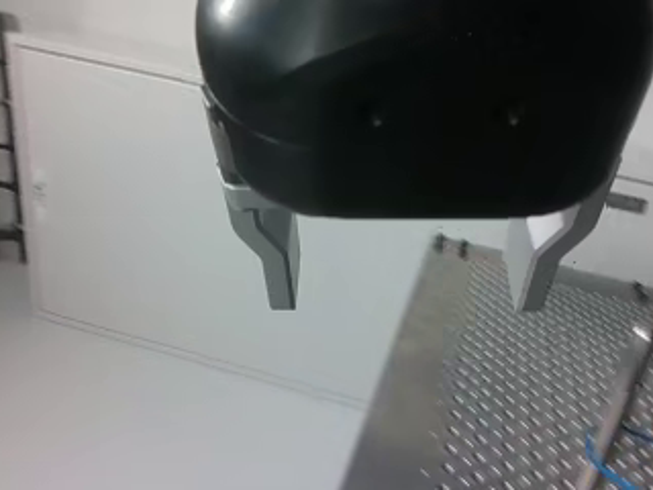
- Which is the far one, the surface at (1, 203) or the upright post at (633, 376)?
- The surface at (1, 203).
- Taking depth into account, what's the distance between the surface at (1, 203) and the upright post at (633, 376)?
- 189.2 centimetres.
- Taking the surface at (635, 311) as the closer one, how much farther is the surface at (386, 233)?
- 63.3 centimetres.
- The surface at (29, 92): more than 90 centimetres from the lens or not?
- Yes.
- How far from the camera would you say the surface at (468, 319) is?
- 60.3 centimetres.
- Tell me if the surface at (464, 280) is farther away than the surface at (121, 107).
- No.
